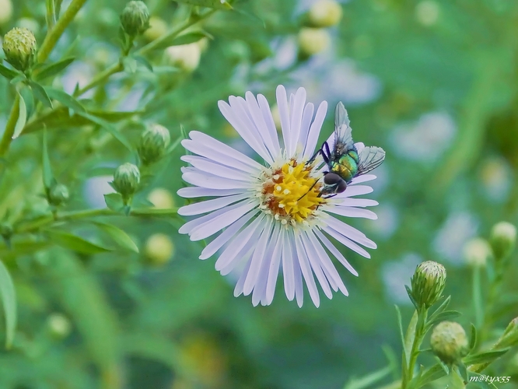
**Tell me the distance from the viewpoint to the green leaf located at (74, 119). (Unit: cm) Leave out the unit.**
12.7

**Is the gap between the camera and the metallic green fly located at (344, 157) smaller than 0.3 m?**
yes

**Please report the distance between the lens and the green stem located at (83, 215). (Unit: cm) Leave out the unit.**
12.8

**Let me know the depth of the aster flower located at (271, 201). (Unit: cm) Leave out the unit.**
13.9

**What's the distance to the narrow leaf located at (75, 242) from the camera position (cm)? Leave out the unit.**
12.6

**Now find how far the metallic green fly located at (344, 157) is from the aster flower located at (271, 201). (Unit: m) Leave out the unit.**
0.012

